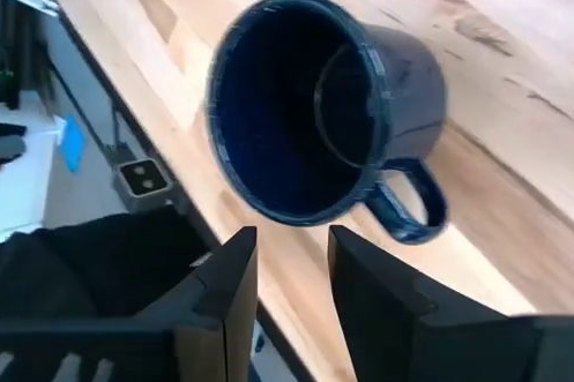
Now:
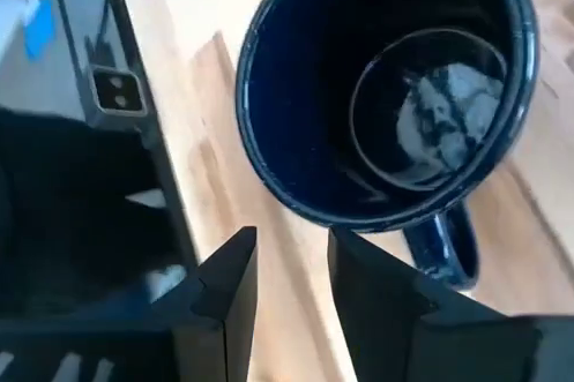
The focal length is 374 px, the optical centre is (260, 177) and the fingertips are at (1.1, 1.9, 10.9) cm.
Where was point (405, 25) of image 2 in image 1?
[324, 54]
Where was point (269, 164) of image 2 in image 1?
[255, 194]
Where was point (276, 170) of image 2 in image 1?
[262, 196]
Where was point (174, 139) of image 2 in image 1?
[200, 198]
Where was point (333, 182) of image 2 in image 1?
[314, 187]
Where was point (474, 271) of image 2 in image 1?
[443, 219]
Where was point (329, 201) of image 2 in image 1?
[311, 203]
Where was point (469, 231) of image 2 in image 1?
[435, 185]
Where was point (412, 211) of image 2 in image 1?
[354, 188]
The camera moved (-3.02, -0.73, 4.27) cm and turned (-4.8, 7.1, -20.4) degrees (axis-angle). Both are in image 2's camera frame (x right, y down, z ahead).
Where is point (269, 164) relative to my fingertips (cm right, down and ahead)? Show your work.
Same point in image 1: (255, 194)
Lens distortion: small
With the camera's turn undone = (255, 194) rotated by (4.8, -7.1, 20.4) degrees = (209, 152)
Parallax in x = 209 - 269 = -60 px
Pixels from centre = 209 - 260 = -51 px
Depth = (focal length · move right - pixels from centre · move ahead) / parallax = (374 · (-3.02) - (-51) · 4.27) / (-60) = (-1129.48 - (-217.77)) / (-60) = -911.71 / (-60) = 15.2 cm
Right of the camera = (x - centre x) · depth / focal length = (269 - 260) · 15.2 / 374 = 0.4 cm
Down from the camera = (y - centre y) · depth / focal length = (164 - 177) · 15.2 / 374 = -0.5 cm
From the fingertips = (right, down, depth) - fingertips = (0.4, -0.5, 15.2) - (1.1, 1.9, 10.9) = (-0.7, -2.4, 4.3) cm
Would the fingertips close on that exact spot? no
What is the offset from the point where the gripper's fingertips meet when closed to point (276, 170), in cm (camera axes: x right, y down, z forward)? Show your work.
Same point in image 1: (262, 196)
Lens distortion: small
With the camera's turn undone = (262, 196) rotated by (4.8, -7.1, 20.4) degrees = (215, 157)
Parallax in x = 215 - 276 = -61 px
Pixels from centre = 215 - 260 = -45 px
Depth = (focal length · move right - pixels from centre · move ahead) / parallax = (374 · (-3.02) - (-45) · 4.27) / (-61) = (-1129.48 - (-192.15)) / (-61) = -937.33 / (-61) = 15.4 cm
Right of the camera = (x - centre x) · depth / focal length = (276 - 260) · 15.4 / 374 = 0.7 cm
Down from the camera = (y - centre y) · depth / focal length = (170 - 177) · 15.4 / 374 = -0.3 cm
From the fingertips = (right, down, depth) - fingertips = (0.7, -0.3, 15.4) - (1.1, 1.9, 10.9) = (-0.4, -2.2, 4.5) cm
Would the fingertips close on that exact spot? no
